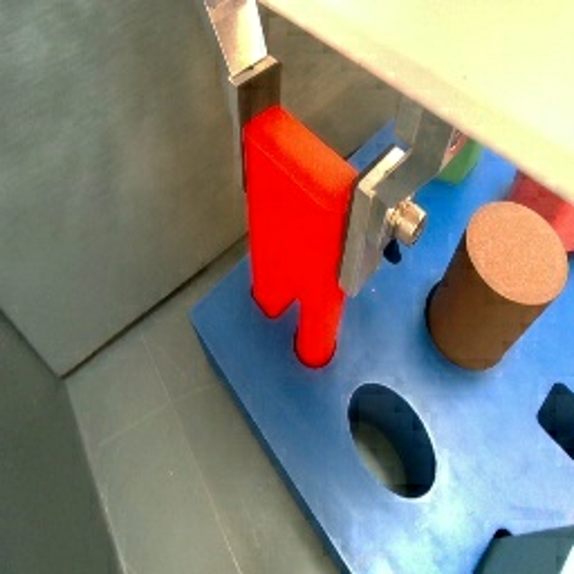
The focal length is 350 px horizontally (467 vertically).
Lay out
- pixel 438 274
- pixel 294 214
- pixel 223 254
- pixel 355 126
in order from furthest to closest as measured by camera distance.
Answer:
pixel 355 126 → pixel 223 254 → pixel 438 274 → pixel 294 214

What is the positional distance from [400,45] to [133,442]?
21.8cm

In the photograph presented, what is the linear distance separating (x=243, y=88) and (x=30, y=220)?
0.547 feet

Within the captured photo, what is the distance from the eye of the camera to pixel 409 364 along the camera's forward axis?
0.176m

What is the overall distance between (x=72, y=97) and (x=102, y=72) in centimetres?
2.1

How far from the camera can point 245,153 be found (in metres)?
0.137

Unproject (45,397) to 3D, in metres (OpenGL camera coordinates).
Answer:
(-0.144, -0.050, -0.213)

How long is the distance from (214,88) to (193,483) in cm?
19.8

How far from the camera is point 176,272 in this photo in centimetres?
25.5

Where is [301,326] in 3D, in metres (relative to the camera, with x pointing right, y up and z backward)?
(0.010, -0.013, -0.164)

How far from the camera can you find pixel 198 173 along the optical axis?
25.2 cm

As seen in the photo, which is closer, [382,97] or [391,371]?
[391,371]

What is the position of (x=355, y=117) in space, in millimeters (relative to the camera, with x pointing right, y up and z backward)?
(65, 111, -300)

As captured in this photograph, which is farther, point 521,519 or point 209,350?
point 209,350

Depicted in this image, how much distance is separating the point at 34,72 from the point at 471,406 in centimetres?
27.8

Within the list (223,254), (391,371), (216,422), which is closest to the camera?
(391,371)

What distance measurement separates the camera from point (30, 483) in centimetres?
17.2

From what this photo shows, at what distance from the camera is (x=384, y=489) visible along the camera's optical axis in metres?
0.153

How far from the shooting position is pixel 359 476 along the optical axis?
158mm

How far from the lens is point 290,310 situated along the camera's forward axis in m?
0.193

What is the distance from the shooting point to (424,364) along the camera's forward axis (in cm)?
17.6

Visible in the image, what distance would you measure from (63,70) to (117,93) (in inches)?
1.20
